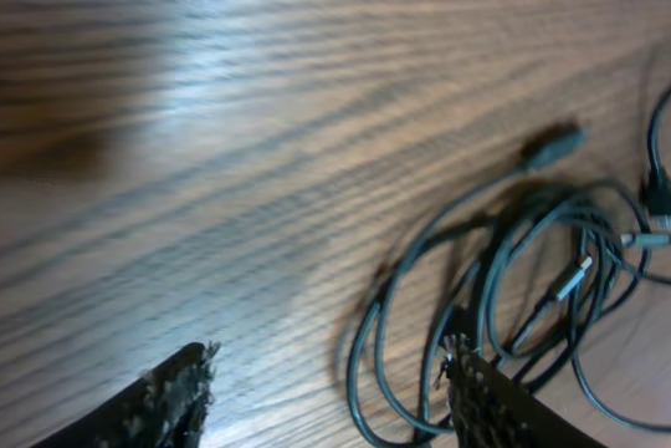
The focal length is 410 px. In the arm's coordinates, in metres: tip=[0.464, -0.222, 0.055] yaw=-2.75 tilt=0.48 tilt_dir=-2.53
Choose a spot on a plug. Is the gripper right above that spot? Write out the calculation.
Plug: pixel (661, 199)
Going straight down, the gripper lands at: (257, 265)
Offset right in the image ≈ 0.249 m
Offset up in the image ≈ -0.005 m (measured parallel to the ground, though from here the point appears above the landing spot)
Image right, in the arm's axes = (cos(yaw), sin(yaw)) = (cos(-2.75), sin(-2.75)) = (-0.924, -0.382)
Image up, in the arm's axes = (-sin(yaw), cos(yaw)) = (0.382, -0.924)
Move = offset right × image right + offset up × image up = 0.249 × (-0.924, -0.382) + (-0.005) × (0.382, -0.924) = (-0.232, -0.090) m
New position = tip + move = (0.464, -0.222) + (-0.232, -0.090) = (0.232, -0.312) m
Length of the move = √((-0.232)² + (-0.090)²) = 0.249 m
Lined up (within 0.02 m)? 0.249 ≥ 0.02, so no
